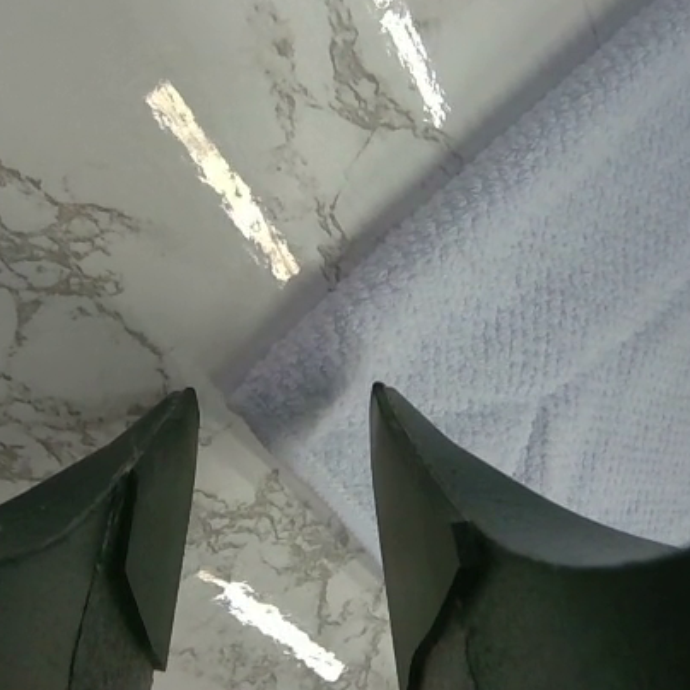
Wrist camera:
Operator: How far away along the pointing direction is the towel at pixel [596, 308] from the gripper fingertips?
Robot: 52 mm
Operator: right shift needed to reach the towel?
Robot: Yes
